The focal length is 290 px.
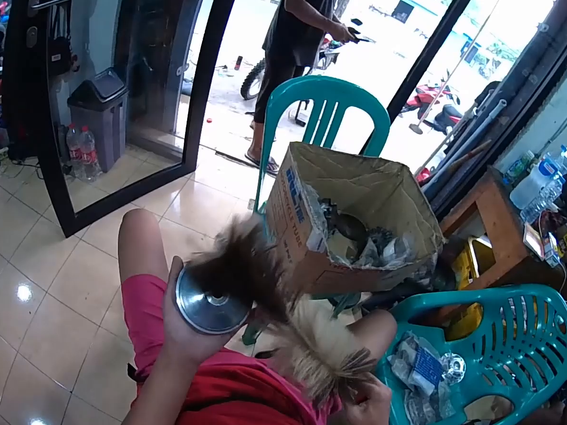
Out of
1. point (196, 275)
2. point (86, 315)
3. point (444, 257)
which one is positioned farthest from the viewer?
point (444, 257)

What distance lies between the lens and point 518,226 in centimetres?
83.3

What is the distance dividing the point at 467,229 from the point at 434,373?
39.11 inches

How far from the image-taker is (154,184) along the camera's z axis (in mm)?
1508

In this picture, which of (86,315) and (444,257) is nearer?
(86,315)

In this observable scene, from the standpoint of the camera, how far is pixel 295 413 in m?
0.408

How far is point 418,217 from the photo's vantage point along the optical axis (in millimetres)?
821

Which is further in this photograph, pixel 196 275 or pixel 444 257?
pixel 444 257

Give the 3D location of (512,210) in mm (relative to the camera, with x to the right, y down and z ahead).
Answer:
(894, -21, 895)

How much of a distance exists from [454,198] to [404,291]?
0.596 metres

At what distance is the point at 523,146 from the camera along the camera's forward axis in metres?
0.997

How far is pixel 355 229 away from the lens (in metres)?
1.016

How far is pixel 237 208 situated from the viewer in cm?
144.8

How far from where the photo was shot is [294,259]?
2.254 feet

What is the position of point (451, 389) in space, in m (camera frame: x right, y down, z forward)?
(0.612, 0.671, 0.821)

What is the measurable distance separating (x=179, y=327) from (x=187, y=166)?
1.349 meters

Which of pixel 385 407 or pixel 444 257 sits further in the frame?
pixel 444 257

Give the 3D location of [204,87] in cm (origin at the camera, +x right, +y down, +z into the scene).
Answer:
(-38.1, -57.8, 124.6)

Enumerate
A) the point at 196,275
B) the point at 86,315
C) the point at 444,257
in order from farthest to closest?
the point at 444,257 > the point at 86,315 > the point at 196,275

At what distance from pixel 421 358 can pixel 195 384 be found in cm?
75.1

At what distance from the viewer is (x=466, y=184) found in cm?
134.7

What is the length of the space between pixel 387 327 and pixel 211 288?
550 mm

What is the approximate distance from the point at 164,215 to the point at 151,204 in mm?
121
